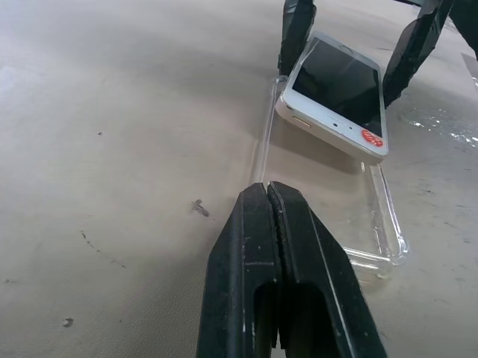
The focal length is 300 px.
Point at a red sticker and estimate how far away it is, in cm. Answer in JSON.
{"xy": [374, 139], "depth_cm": 13.3}
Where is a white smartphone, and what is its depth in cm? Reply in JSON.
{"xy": [331, 98], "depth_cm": 14.6}
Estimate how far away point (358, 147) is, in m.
0.13
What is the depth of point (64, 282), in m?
0.08
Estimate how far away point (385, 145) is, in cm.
13.2
